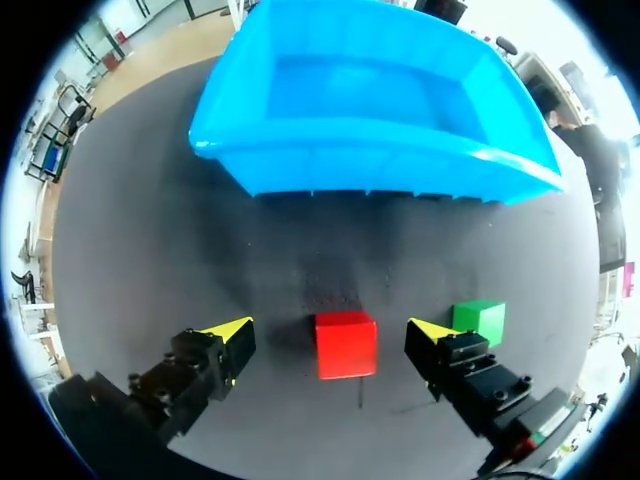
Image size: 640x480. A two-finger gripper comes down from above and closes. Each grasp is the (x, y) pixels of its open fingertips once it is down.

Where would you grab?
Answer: [[298, 341], [384, 335]]

